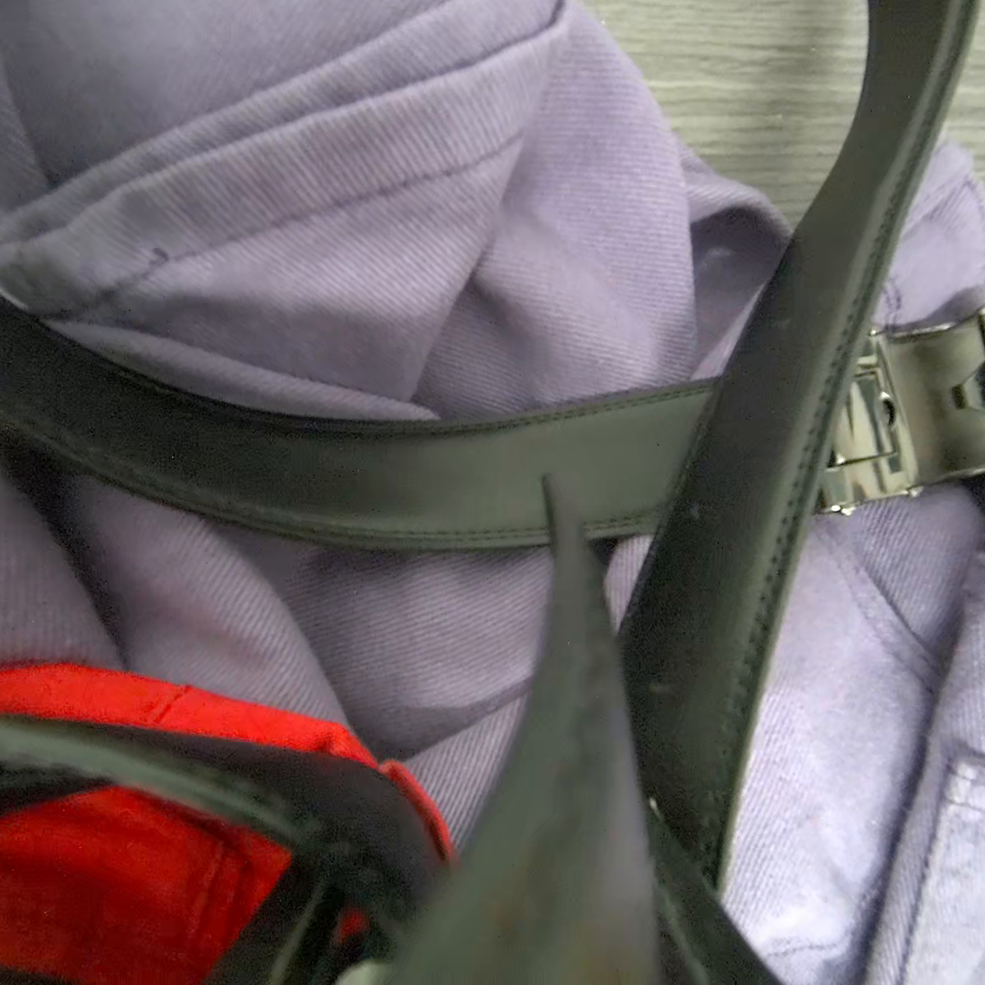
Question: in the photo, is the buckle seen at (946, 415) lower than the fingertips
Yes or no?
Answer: No.

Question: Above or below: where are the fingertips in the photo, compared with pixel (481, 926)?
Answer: In the photo, the fingertips are above pixel (481, 926).

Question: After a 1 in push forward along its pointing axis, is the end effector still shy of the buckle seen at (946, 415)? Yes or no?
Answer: Yes.

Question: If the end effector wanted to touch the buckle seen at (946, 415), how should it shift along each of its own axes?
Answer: You'd move 4.0 in right, 1.8 in up and 2.3 in forward.

